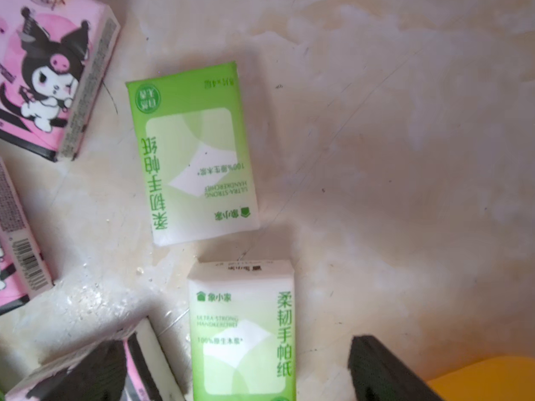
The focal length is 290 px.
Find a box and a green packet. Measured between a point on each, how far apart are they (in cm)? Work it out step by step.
Box: at (187, 112), depth ≈ 13.1 cm
Green packet: at (241, 295), depth ≈ 14.0 cm
Gap across the image ≈ 8.4 cm
Depth gap = 14.0 - 13.1 = 0.9 cm
Total distance = sqrt(gap across the image^2 + depth gap^2) = sqrt(8.4^2 + 0.9^2) = 8.4 cm
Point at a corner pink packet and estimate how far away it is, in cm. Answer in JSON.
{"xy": [39, 42], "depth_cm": 13.0}
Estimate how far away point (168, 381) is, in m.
0.159
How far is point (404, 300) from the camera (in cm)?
16.5
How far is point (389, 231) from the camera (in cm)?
16.3
